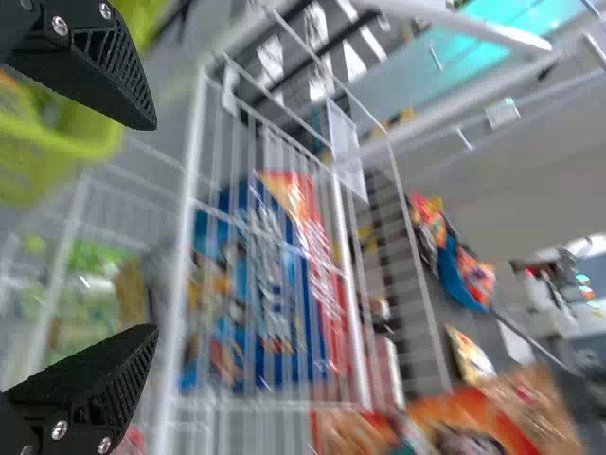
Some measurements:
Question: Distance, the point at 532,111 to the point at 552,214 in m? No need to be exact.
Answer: 0.5 metres

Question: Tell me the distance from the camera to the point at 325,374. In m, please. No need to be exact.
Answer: 0.4 metres

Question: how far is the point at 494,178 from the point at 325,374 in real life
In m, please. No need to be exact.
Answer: 1.4 metres

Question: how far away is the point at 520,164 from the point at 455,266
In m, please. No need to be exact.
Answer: 0.5 metres

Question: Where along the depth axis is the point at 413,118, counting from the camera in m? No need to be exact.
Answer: 0.5 metres

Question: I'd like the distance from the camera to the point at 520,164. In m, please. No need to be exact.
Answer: 1.5 metres

